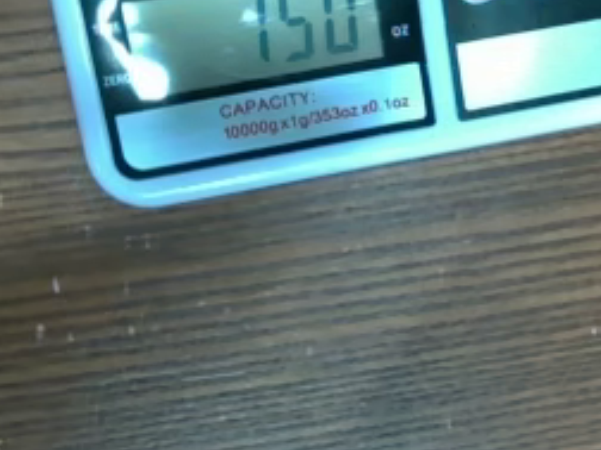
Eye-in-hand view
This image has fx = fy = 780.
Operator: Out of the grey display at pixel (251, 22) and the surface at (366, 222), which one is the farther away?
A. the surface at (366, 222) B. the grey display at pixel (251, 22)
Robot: A. the surface at (366, 222)
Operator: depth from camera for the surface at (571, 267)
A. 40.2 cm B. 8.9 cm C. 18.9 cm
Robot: C. 18.9 cm
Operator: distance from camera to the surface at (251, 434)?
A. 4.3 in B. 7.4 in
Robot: B. 7.4 in
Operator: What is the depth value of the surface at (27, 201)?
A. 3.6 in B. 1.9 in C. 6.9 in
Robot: C. 6.9 in
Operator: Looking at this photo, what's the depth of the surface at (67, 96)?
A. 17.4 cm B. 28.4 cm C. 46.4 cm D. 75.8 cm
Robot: A. 17.4 cm
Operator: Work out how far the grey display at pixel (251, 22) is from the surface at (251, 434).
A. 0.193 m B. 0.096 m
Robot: B. 0.096 m
